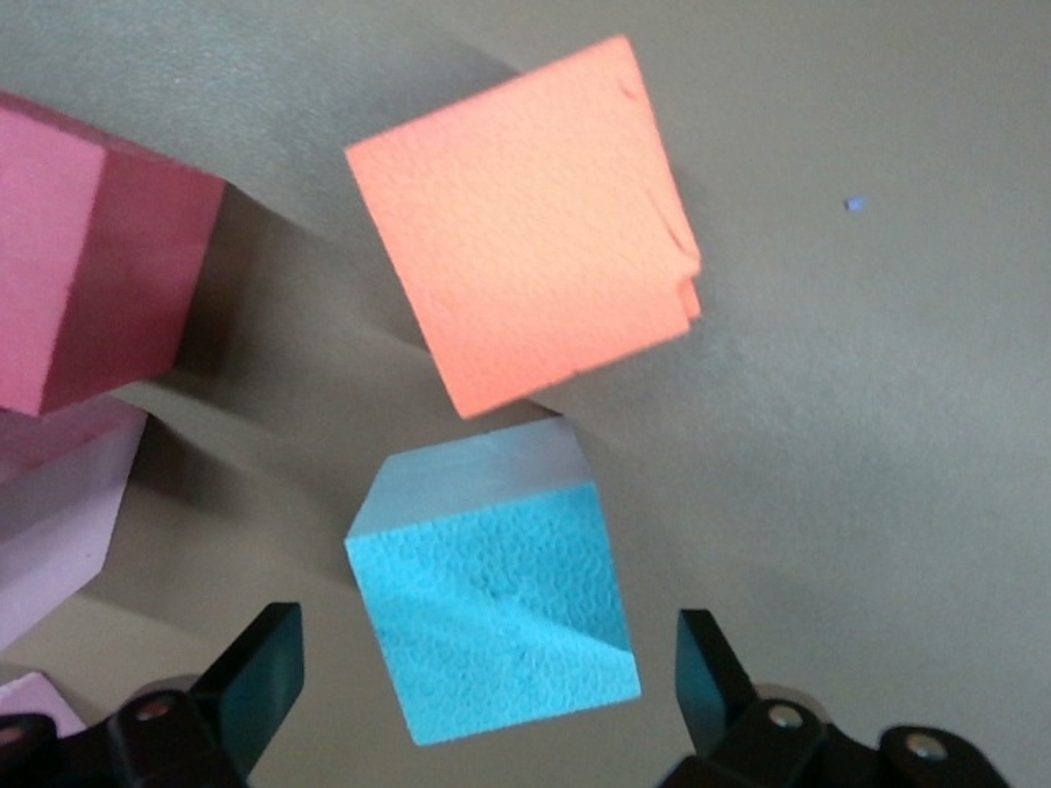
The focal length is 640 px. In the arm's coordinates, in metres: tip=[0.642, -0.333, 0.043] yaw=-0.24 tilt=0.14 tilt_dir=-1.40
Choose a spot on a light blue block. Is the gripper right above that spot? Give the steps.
Light blue block: pixel (495, 600)
Going straight down, the gripper lands at: (490, 641)
Error right in the image ≈ 0.003 m
Error up in the image ≈ 0.019 m
Image right, in the arm's axes = (cos(yaw), sin(yaw)) = (cos(-0.24), sin(-0.24)) = (0.971, -0.238)
Image up, in the arm's axes = (-sin(yaw), cos(yaw)) = (0.238, 0.971)
Move = error right × image right + error up × image up = 0.003 × (0.971, -0.238) + 0.019 × (0.238, 0.971) = (0.007, 0.018) m
New position = tip + move = (0.642, -0.333) + (0.007, 0.018) = (0.649, -0.315) m
Distance to move = √(0.007² + 0.018²) = 0.019 m
Lined up (within 0.02 m)? 0.019 < 0.02, so yes
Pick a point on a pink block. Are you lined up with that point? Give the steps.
Pink block: pixel (48, 509)
Going straight down, the gripper lands at: (490, 641)
Error right in the image ≈ -0.111 m
Error up in the image ≈ 0.037 m
Image right, in the arm's axes = (cos(yaw), sin(yaw)) = (cos(-0.24), sin(-0.24)) = (0.971, -0.238)
Image up, in the arm's axes = (-sin(yaw), cos(yaw)) = (0.238, 0.971)
Move = error right × image right + error up × image up = -0.111 × (0.971, -0.238) + 0.037 × (0.238, 0.971) = (-0.099, 0.062) m
New position = tip + move = (0.642, -0.333) + (-0.099, 0.062) = (0.543, -0.271) m
Distance to move = √((-0.099)² + 0.062²) = 0.117 m
Lined up (within 0.02 m)? 0.117 ≥ 0.02, so no
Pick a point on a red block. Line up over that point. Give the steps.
Red block: pixel (82, 261)
Going straight down, the gripper lands at: (490, 641)
Error right in the image ≈ -0.081 m
Error up in the image ≈ 0.098 m
Image right, in the arm's axes = (cos(yaw), sin(yaw)) = (cos(-0.24), sin(-0.24)) = (0.971, -0.238)
Image up, in the arm's axes = (-sin(yaw), cos(yaw)) = (0.238, 0.971)
Move = error right × image right + error up × image up = -0.081 × (0.971, -0.238) + 0.098 × (0.238, 0.971) = (-0.055, 0.114) m
New position = tip + move = (0.642, -0.333) + (-0.055, 0.114) = (0.587, -0.219) m
Distance to move = √((-0.055)² + 0.114²) = 0.127 m
Lined up to begin with (within 0.02 m)? 0.127 ≥ 0.02, so no
